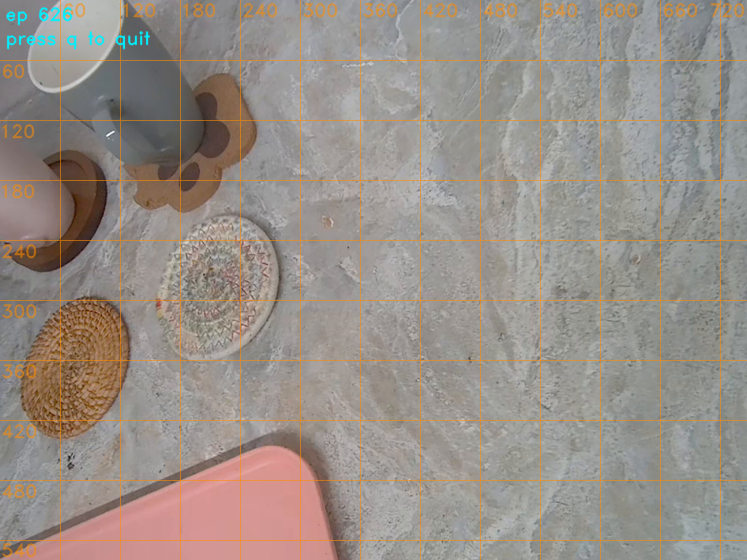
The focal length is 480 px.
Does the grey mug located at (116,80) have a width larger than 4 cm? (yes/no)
Yes
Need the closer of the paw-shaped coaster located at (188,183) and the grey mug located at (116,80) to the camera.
It looks like the grey mug is nearer.
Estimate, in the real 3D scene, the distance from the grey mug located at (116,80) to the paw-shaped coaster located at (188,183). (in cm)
Around 9.2 cm.
